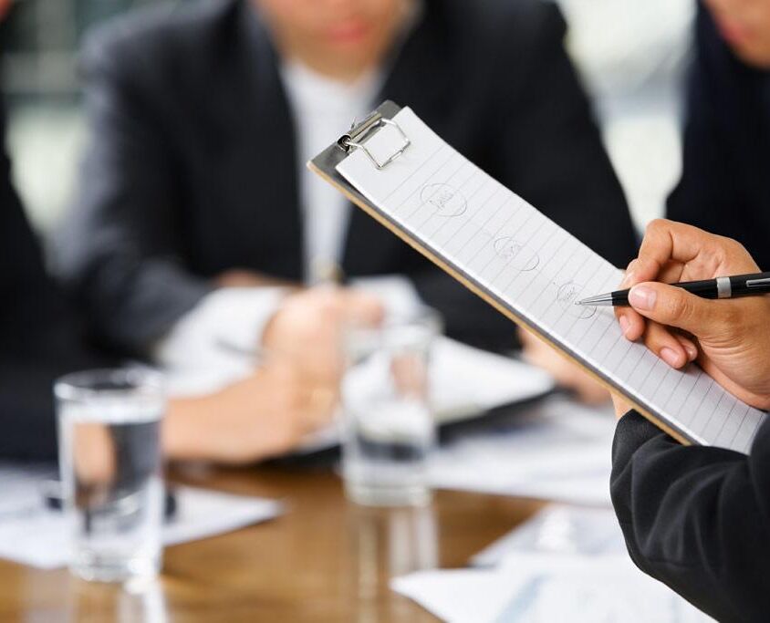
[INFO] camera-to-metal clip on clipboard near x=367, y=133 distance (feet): 3.3
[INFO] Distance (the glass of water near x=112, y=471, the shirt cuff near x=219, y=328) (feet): 1.9
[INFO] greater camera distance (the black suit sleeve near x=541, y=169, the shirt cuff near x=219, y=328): black suit sleeve
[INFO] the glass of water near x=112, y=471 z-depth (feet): 4.1
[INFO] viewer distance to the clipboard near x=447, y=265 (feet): 3.1
